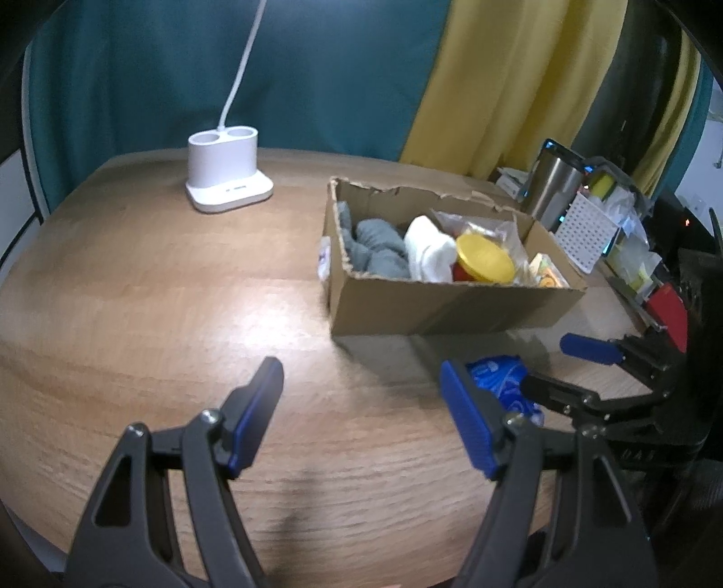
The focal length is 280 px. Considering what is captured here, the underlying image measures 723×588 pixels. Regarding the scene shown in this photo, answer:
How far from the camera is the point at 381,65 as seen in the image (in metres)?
0.351

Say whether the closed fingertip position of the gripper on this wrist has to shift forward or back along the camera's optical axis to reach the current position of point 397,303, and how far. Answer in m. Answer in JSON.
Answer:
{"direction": "forward", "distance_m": 0.045}

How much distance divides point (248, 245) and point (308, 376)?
14.6 centimetres

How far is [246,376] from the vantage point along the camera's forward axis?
0.540 ft

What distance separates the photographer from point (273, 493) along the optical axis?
119 mm

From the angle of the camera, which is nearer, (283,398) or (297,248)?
(283,398)

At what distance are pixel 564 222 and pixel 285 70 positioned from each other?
0.541 meters

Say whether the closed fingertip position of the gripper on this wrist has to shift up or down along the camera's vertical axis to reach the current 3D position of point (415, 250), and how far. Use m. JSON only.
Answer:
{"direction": "up", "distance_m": 0.066}

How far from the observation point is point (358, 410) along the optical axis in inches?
6.58

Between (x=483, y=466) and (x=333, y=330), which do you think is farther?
(x=333, y=330)

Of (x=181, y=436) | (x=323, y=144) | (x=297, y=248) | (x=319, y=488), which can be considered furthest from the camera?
(x=323, y=144)

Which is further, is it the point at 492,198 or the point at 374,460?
the point at 492,198

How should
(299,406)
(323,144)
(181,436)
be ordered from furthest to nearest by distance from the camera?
(323,144) > (299,406) > (181,436)

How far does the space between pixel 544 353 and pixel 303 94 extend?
508 mm

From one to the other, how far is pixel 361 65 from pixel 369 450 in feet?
1.676

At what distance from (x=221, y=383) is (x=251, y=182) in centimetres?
25.5

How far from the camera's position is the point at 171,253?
219 mm

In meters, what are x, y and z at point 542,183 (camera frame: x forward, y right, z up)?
(0.378, 0.313, 0.189)

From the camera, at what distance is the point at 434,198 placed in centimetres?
25.7

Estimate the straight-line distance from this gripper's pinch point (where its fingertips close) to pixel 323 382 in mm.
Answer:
57

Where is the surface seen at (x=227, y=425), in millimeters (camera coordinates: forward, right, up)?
(69, -39, -39)

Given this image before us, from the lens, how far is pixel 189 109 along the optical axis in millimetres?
337

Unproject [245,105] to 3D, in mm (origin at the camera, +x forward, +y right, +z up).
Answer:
(367, -198, 322)

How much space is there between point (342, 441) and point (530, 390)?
12.0 centimetres

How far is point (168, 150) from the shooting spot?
14.89 inches

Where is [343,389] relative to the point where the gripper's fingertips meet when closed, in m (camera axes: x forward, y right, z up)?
(0.045, -0.011, -0.029)

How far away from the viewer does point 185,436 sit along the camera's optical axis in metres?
0.060
